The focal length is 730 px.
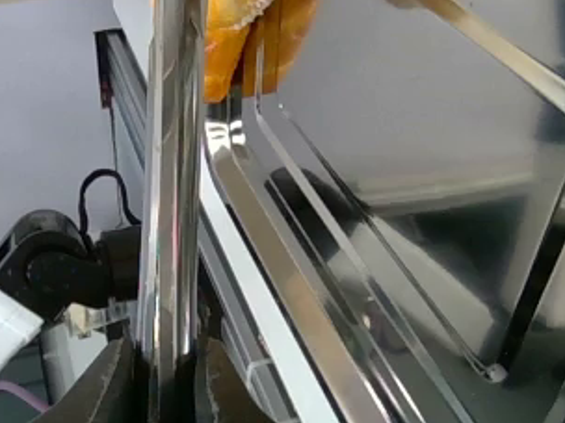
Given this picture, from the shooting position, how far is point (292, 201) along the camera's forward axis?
1.105 ft

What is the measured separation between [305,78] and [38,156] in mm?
642

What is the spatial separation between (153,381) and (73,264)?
0.444 meters

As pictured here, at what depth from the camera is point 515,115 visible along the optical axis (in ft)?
0.615

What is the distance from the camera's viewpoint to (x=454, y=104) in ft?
0.693

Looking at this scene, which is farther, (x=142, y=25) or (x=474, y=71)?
(x=142, y=25)

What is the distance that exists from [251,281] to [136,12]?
310 mm

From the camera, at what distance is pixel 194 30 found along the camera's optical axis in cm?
15.1

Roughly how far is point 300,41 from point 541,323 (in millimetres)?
160

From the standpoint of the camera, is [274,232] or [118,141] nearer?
[274,232]

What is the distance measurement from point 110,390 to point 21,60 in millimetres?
754

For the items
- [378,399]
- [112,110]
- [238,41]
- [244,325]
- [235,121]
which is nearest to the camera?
[378,399]

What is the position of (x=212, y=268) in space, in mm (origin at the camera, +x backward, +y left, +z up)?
(-524, 51, -41)

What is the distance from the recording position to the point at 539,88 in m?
0.178

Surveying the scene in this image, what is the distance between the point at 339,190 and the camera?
0.955ft

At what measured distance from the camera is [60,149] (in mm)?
875

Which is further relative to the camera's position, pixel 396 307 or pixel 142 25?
pixel 142 25

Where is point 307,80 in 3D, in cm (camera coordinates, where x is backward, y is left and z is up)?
(-30.2, -0.9, 5.2)

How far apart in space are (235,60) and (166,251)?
0.244 m

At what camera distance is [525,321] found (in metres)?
0.196

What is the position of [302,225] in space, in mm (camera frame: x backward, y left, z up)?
(-331, -8, -7)

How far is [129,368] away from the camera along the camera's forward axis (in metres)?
0.120

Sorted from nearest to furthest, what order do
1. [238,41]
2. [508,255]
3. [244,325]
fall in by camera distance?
[508,255]
[238,41]
[244,325]
